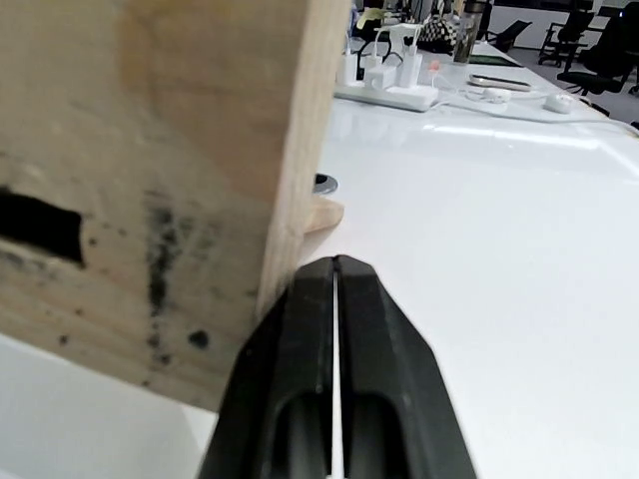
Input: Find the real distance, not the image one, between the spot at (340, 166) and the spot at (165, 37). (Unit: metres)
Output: ~0.350 m
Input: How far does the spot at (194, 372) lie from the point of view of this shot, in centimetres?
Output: ~8.1 cm
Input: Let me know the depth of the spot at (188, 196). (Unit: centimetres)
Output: ~7.0 cm
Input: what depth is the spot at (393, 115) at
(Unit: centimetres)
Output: ~60.1 cm
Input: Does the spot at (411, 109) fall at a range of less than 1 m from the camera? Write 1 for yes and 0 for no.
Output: 1
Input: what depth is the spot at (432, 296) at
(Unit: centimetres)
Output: ~22.2 cm
